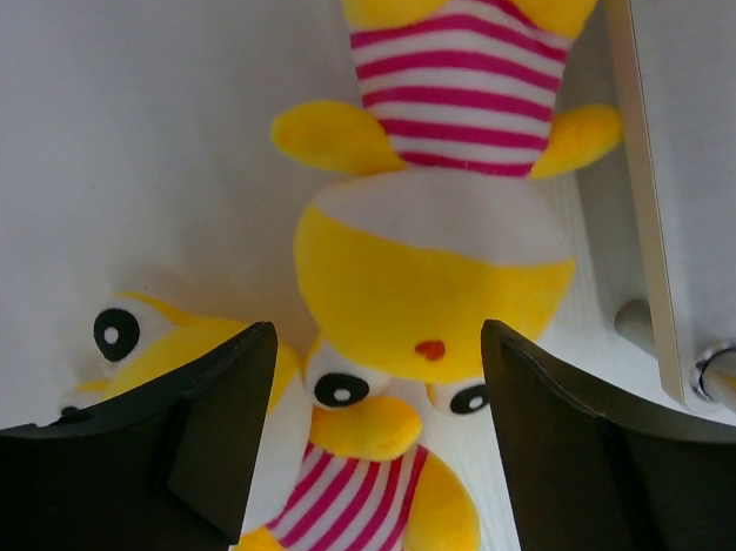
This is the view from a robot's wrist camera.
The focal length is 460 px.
Please determine how far apart the surface at 534,257 and the surface at 388,240 are. I need it in centimetres. Use a full sentence. The surface at 388,240 lies at a distance from the surface at 534,257 of about 5.7 cm.
Given 30 cm, is the surface at 534,257 nearer the camera than that? yes
The surface at 388,240 nearer to the lens than the surface at 202,195? yes
For this image, determine the depth of the surface at 35,130. I need it in centimetres. Use a full sentence. Looking through the camera, the surface at 35,130 is about 22.0 cm away.
